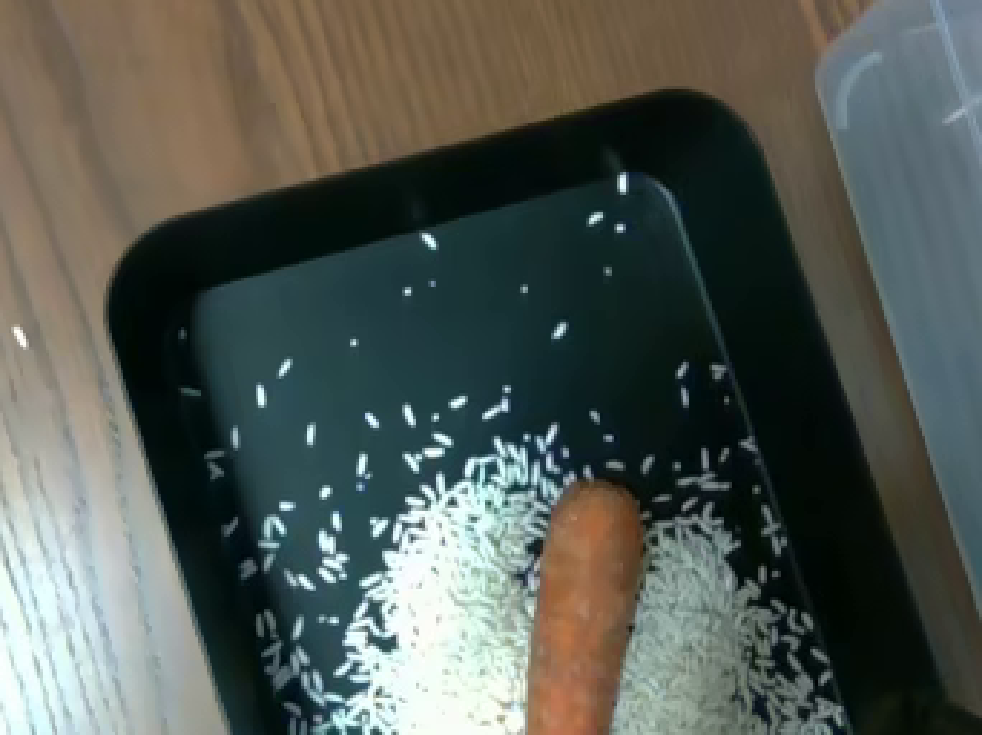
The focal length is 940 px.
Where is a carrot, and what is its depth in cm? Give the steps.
Location: (595, 532)
Edges: (530, 700), (612, 713)
Size in the image = sqrt((612 - 530)^2 + (713 - 700)^2) = 83 px
True size: about 2.3 cm
Distance from the camera = focal length * true size / size in the image = 940 * 2.3 / 83 = 26.0 cm
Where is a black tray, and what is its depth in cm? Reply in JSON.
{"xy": [294, 274], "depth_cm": 28.1}
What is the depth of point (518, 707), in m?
0.277
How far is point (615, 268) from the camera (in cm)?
29.4
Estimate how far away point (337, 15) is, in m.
0.292
